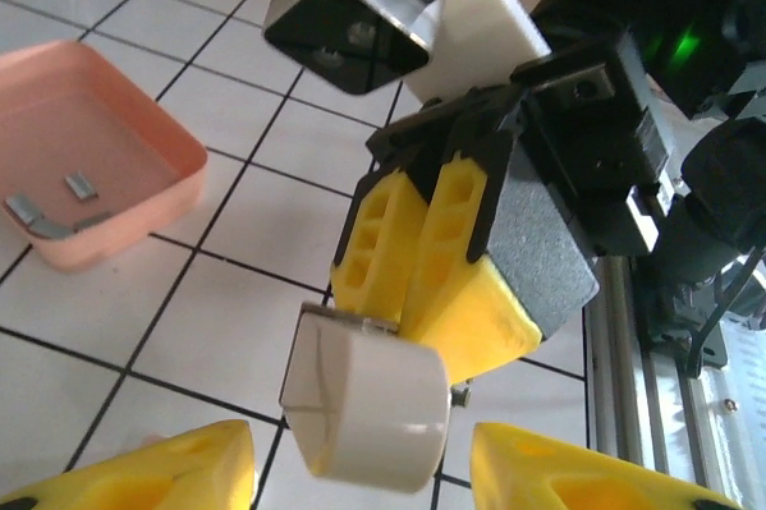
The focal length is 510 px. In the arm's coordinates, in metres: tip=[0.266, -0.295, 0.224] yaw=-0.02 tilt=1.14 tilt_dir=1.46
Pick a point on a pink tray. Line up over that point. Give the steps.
Pink tray: at (141, 111)
Going straight down, the gripper lands at: (355, 456)
Gap right in the picture ~ -0.139 m
Gap up in the picture ~ 0.304 m
Picture right, in the arm's axes = (cos(yaw), sin(yaw)) = (cos(-0.02), sin(-0.02)) = (1.000, -0.020)
Picture up, in the arm's axes = (-sin(yaw), cos(yaw)) = (0.020, 1.000)
Move = gap right * picture right + gap up * picture up = -0.139 * (1.000, -0.020) + 0.304 * (0.020, 1.000) = (-0.133, 0.307) m
New position = tip + move = (0.266, -0.295) + (-0.133, 0.307) = (0.133, 0.012) m
Distance to move = sqrt((-0.133)**2 + 0.307**2) = 0.335 m
Lined up already (within 0.02 m)? 0.335 >= 0.02, so no
